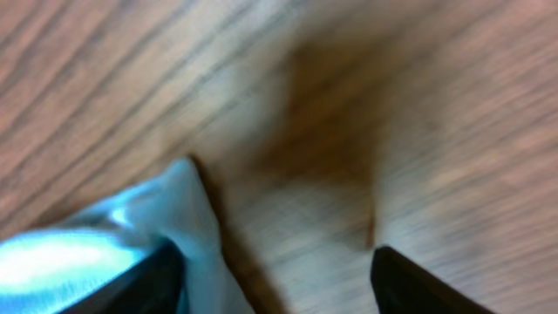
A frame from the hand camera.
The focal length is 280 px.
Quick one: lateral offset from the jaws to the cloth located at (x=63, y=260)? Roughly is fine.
0.08 m to the left.
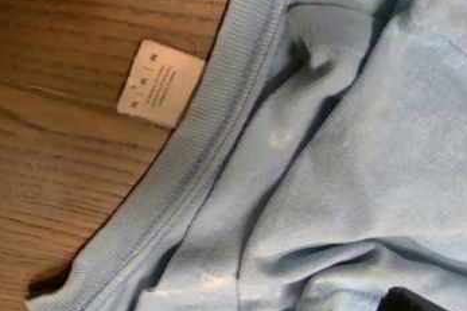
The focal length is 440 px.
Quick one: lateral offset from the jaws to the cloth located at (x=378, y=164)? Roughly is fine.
0.08 m to the right.
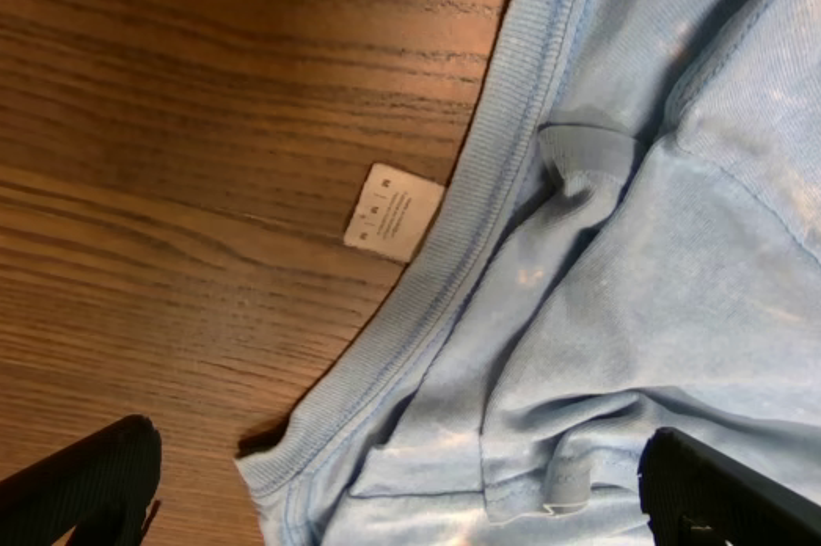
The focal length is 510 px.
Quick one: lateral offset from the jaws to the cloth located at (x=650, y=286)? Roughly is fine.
0.08 m to the right.
